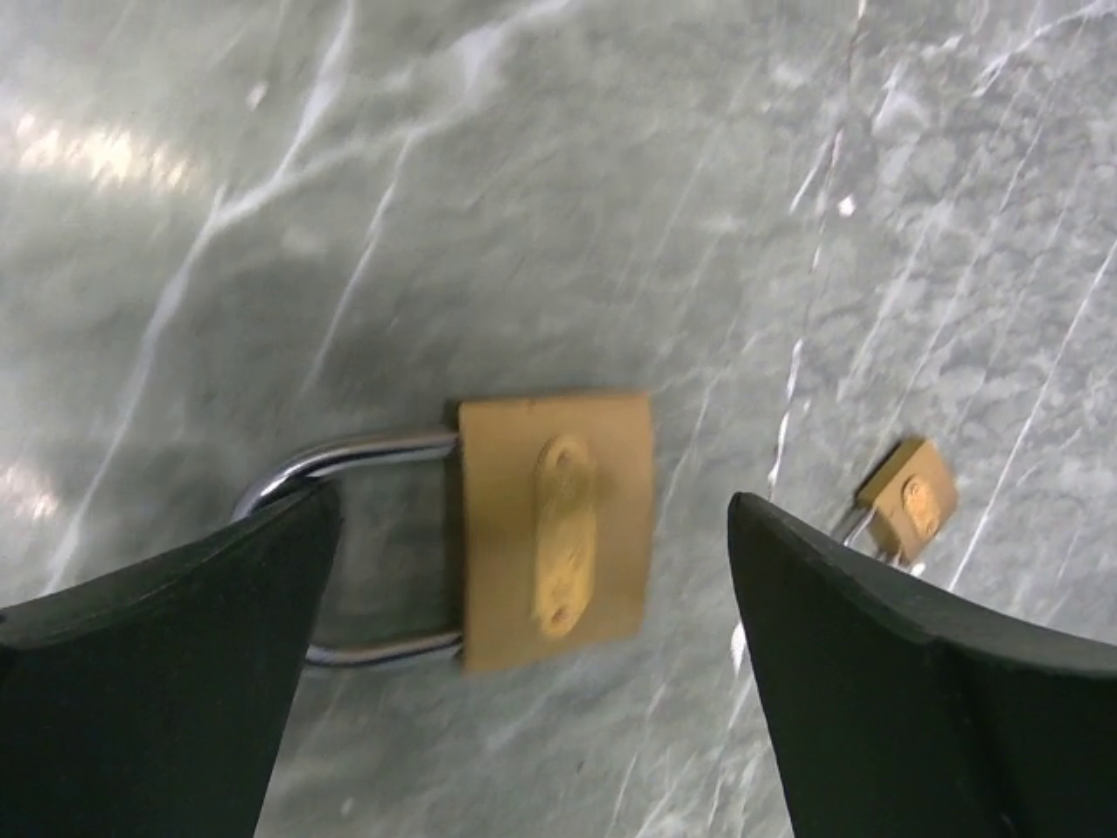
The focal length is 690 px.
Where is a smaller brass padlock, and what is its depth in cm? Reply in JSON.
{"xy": [910, 496], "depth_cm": 22.9}
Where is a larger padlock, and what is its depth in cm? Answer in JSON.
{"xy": [555, 467], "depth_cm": 15.8}
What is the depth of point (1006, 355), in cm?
25.9
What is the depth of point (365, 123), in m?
0.142
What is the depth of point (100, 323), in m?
0.128
